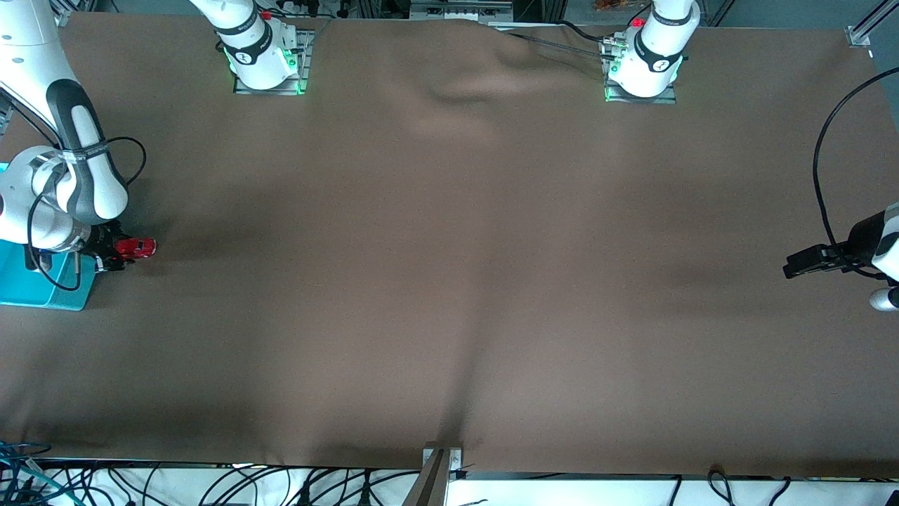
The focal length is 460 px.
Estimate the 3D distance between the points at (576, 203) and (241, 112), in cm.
91.7
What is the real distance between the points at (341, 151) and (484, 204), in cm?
39.9
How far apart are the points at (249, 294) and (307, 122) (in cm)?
47.6
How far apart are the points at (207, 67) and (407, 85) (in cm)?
56.3
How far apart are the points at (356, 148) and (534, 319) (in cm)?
62.7
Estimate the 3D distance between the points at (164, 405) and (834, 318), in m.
1.52
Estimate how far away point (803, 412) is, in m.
0.99
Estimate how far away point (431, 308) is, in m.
1.06
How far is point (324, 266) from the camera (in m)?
1.10
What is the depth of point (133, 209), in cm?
114.5
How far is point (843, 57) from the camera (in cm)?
129.9
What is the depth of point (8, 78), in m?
0.66
